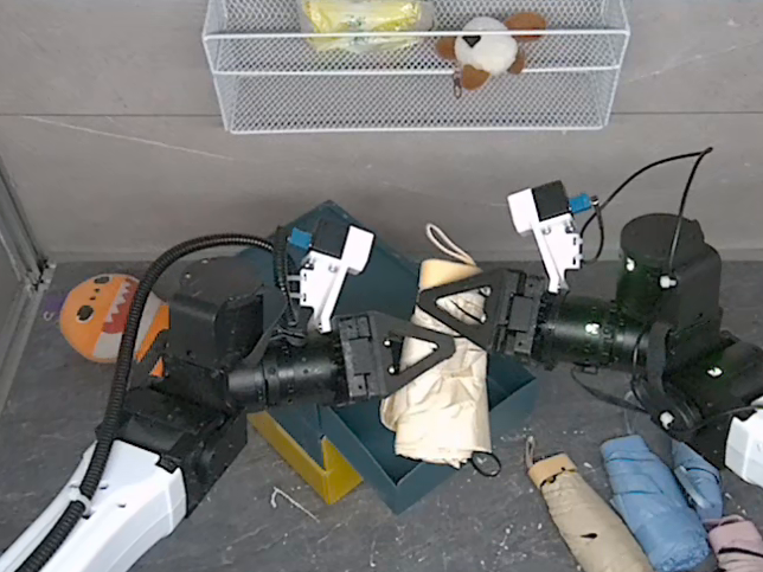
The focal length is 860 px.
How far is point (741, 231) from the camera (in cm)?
123.8
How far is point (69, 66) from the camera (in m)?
1.043
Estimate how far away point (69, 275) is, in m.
1.225
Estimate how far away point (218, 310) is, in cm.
57.3
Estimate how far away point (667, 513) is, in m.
0.932
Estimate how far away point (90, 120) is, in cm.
109.5
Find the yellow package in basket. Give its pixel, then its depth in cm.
(332, 21), 85.4 cm
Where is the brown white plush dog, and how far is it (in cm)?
(486, 46), 87.1 cm
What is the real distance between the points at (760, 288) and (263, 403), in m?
0.835
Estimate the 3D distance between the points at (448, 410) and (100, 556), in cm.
28.7
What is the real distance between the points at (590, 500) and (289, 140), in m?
0.587
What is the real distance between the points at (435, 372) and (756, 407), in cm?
24.0
